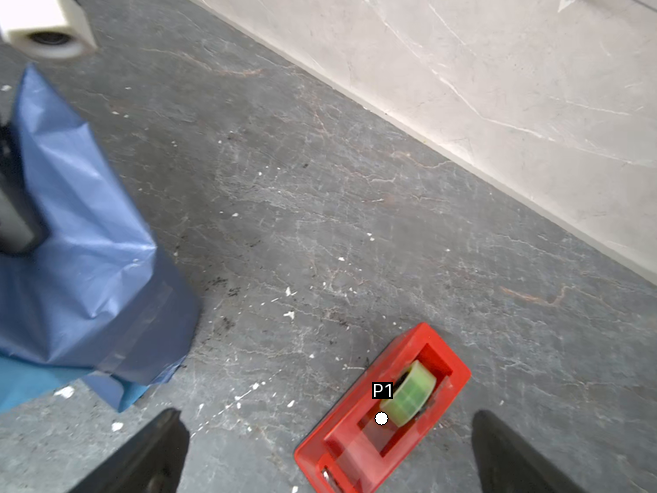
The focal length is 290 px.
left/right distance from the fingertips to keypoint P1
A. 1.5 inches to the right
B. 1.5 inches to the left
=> A
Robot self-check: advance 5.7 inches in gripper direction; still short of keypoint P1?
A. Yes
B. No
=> B
